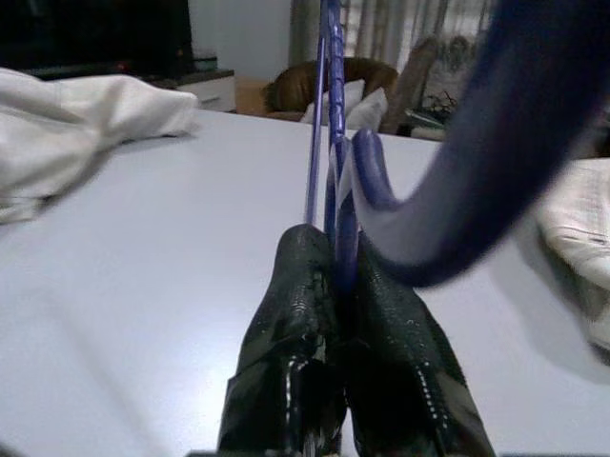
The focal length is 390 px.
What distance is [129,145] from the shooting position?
0.618 m

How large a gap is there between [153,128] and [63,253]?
1.271ft

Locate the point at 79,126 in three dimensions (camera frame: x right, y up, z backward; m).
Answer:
(-0.296, 0.130, -0.506)

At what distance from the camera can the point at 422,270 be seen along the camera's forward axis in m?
0.066

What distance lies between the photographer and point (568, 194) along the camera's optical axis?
1.129ft

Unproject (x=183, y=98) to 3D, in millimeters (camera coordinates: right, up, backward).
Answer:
(-211, 220, -671)

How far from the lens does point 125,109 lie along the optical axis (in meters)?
0.605

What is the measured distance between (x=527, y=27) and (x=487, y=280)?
1.001 feet

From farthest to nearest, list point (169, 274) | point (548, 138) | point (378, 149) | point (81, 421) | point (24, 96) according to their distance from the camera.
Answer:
point (24, 96), point (169, 274), point (81, 421), point (378, 149), point (548, 138)

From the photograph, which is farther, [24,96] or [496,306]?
[24,96]

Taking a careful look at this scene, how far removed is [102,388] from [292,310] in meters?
0.189

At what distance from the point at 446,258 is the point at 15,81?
0.553m

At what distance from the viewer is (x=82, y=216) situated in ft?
1.265

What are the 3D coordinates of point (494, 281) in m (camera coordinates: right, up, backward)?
(0.158, -0.047, -0.323)

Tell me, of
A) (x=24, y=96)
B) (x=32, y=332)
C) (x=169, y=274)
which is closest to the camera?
(x=32, y=332)

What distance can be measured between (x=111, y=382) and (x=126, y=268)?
11.6cm

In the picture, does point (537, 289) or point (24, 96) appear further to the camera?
point (24, 96)

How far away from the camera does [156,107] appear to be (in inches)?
25.26

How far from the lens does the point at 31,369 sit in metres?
0.214

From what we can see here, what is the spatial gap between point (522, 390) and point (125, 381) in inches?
8.75

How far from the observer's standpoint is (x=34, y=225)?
364 mm

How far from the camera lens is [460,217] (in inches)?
2.45

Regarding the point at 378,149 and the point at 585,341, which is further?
the point at 585,341
